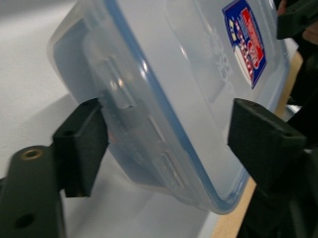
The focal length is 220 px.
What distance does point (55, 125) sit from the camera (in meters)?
0.143

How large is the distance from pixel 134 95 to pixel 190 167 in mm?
39

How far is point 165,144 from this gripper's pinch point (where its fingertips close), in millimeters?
22

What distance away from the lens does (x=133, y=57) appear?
0.261 ft

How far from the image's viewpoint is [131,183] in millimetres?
148

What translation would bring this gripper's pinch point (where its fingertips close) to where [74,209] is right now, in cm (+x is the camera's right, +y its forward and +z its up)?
(-5.7, 1.3, -5.2)

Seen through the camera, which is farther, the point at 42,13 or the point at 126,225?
the point at 42,13

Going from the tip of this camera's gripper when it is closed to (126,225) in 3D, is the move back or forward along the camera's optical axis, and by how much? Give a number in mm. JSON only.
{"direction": "forward", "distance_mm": 23}

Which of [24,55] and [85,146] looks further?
[24,55]

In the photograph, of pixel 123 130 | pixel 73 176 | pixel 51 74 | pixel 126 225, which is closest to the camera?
pixel 73 176

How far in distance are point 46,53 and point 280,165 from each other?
17.3 centimetres

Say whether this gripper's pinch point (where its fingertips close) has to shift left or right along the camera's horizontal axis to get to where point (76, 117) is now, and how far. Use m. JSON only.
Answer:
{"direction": "left", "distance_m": 0.040}

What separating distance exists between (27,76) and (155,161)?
11.6 centimetres

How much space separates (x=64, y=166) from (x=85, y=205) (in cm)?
6.7

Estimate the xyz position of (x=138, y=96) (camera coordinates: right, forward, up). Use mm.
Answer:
(-8, 85, 9)

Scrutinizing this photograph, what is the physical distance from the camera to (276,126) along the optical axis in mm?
79

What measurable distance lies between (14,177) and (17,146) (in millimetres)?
80

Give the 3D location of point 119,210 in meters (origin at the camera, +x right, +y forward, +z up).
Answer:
(-0.025, 0.137, -0.059)

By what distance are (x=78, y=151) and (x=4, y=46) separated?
0.438ft

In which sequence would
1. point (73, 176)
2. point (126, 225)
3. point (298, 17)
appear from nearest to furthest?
point (73, 176), point (126, 225), point (298, 17)

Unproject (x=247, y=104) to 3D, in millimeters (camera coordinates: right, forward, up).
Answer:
(40, 99, 7)

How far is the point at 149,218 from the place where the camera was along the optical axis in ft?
0.468

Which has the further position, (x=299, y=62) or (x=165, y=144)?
(x=299, y=62)

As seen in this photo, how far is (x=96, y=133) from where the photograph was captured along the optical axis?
89 millimetres

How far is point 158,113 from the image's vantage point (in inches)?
3.37

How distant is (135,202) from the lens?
0.144 meters

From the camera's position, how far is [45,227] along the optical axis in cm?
4.6
